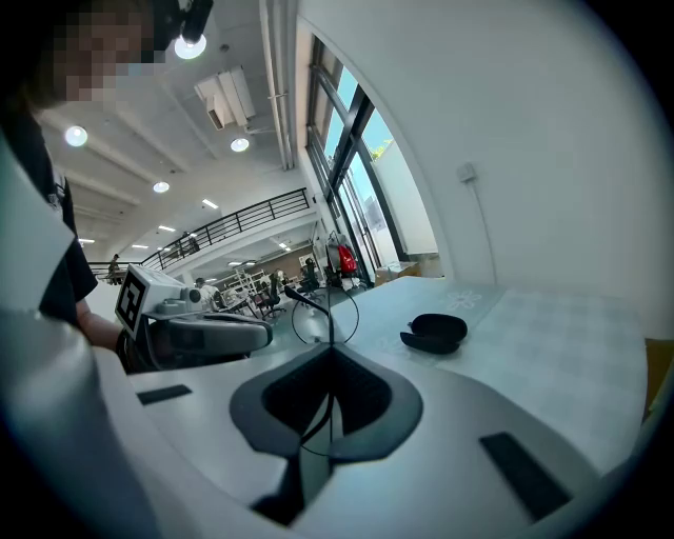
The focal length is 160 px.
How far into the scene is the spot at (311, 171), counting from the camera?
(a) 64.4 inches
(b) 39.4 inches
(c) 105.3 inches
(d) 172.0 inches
d

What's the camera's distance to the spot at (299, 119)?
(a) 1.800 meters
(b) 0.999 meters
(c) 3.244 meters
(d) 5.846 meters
c

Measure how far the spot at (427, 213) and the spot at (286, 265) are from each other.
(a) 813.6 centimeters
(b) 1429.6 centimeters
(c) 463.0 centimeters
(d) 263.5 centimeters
c

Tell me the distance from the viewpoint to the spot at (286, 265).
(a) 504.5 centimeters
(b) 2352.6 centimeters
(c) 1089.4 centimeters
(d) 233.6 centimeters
a

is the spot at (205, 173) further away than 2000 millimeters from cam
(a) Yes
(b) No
a

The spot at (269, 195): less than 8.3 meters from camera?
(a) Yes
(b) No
a

